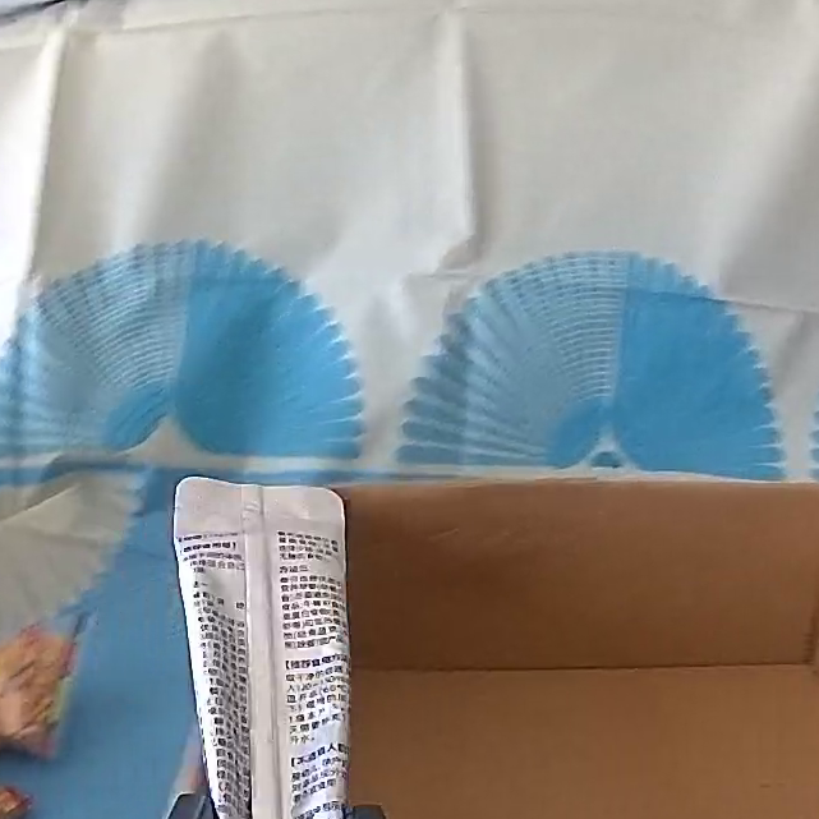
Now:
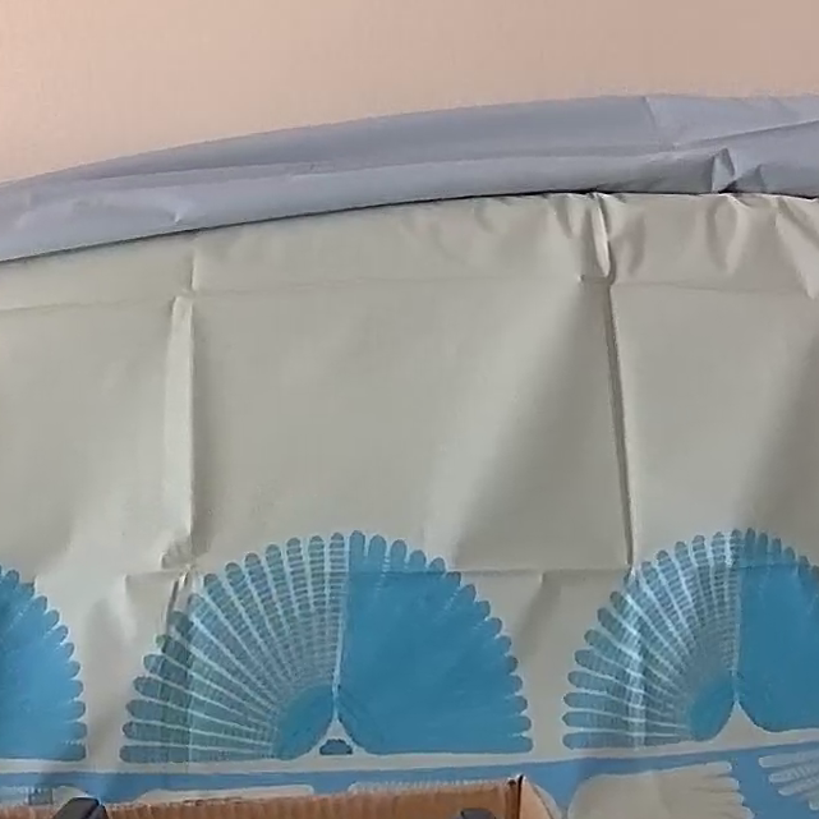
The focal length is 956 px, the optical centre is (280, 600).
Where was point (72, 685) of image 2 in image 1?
[346, 383]
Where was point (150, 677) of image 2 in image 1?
[429, 377]
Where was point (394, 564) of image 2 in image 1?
[665, 285]
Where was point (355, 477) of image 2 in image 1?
[628, 200]
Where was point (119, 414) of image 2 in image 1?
[389, 120]
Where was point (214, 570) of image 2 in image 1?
[492, 276]
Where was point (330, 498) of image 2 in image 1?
[604, 218]
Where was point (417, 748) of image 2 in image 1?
[678, 467]
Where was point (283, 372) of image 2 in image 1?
[554, 93]
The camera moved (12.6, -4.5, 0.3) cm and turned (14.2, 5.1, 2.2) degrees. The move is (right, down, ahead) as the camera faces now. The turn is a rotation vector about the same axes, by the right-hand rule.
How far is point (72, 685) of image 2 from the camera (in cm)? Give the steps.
In image 1: (346, 383)
Lens distortion: small
With the camera's turn undone = (346, 383) rotated by (-14.2, -5.1, -2.2) degrees = (256, 623)
Disparity in x = 256 - 72 = 184 px
Pixels from centre = 256 - 280 = -24 px
Depth = (focal length × move right - pixels from centre × move ahead) / disparity = (956 × 12.6 - (-24) × 0.3) / 184 = (12045.6 - (-7.2)) / 184 = 12052.8 / 184 = 65.5 cm
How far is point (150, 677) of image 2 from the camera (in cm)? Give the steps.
In image 1: (429, 377)
Lens distortion: small
With the camera's turn undone = (429, 377) rotated by (-14.2, -5.1, -2.2) degrees = (336, 615)
Disparity in x = 336 - 150 = 186 px
Pixels from centre = 336 - 280 = 56 px
Depth = (focal length × move right - pixels from centre × move ahead) / disparity = (956 × 12.6 - 56 × 0.3) / 186 = (12045.6 - 16.8) / 186 = 12028.8 / 186 = 64.7 cm
